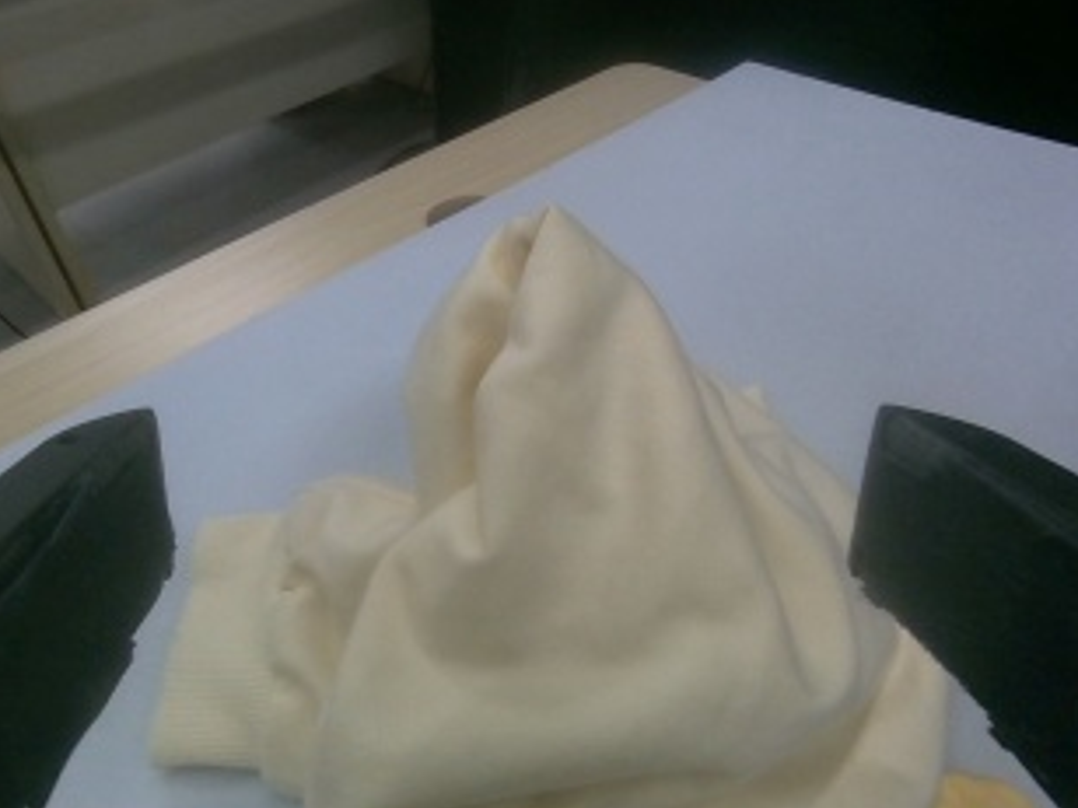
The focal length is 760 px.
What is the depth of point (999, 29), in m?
0.590
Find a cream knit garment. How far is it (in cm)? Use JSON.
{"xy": [572, 631], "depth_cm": 15.8}
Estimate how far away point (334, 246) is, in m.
0.438
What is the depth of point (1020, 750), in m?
0.069
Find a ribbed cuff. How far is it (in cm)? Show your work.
Location: (215, 687)
Edge pixels: (204, 765), (232, 519)
Span in the image = √((232 − 204)² + (765 − 519)²) = 248 px
True span ≈ 7.6 cm
Depth = focal length × true span ÷ span in the image = 760 × 7.6 ÷ 248 = 23.3 cm
